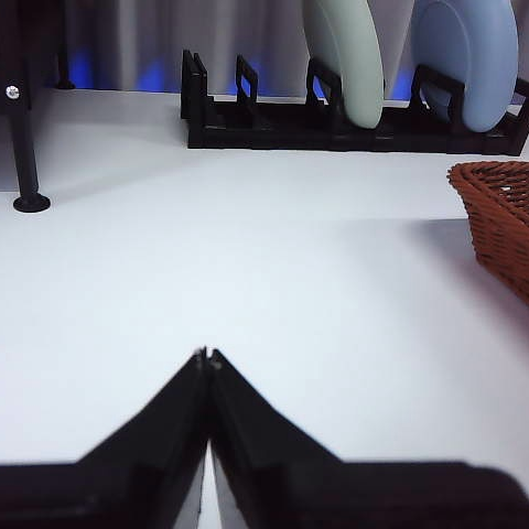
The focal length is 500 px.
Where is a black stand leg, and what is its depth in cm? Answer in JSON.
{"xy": [31, 203], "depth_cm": 39.6}
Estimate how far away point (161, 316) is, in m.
0.303
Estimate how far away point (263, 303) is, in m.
0.321
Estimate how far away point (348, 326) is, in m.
0.308
